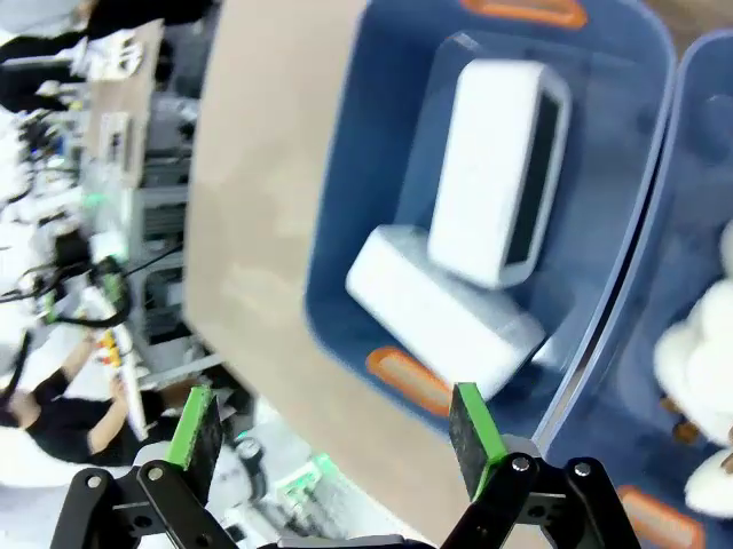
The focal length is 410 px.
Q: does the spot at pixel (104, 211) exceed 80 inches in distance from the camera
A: no
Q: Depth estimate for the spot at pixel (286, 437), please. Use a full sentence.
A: Measured from the camera, the spot at pixel (286, 437) is 29.7 inches away.
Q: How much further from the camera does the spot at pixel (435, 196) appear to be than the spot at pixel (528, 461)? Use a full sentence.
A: The extra depth of the spot at pixel (435, 196) over the spot at pixel (528, 461) is 9.1 inches.
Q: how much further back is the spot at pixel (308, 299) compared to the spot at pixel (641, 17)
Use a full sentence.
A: Relative to the camera, the spot at pixel (308, 299) is deeper than the spot at pixel (641, 17) by 7.0 inches.
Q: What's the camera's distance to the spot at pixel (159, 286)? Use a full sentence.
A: Relative to the camera, the spot at pixel (159, 286) sits at a depth of 74.1 inches.
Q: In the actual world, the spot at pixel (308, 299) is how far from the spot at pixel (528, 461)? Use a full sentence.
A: The real-world distance between the spot at pixel (308, 299) and the spot at pixel (528, 461) is approximately 9.5 inches.
